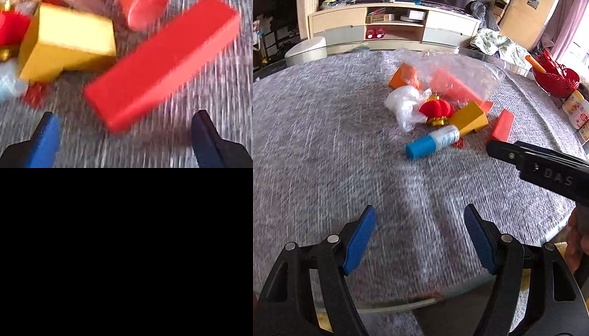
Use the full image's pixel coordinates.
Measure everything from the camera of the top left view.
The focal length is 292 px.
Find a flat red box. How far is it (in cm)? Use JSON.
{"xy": [162, 62], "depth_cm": 12.3}
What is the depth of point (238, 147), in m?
0.087
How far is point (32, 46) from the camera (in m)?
0.128
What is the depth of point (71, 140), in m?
0.134
